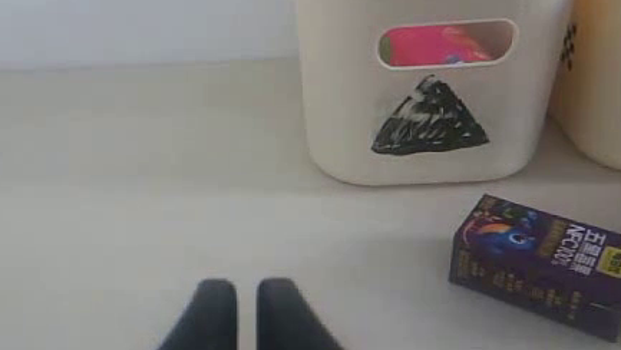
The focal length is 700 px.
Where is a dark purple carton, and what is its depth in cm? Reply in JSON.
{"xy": [570, 270], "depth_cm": 35.7}
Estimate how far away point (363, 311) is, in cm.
38.9
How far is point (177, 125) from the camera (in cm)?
59.5
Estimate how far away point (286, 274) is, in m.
0.422
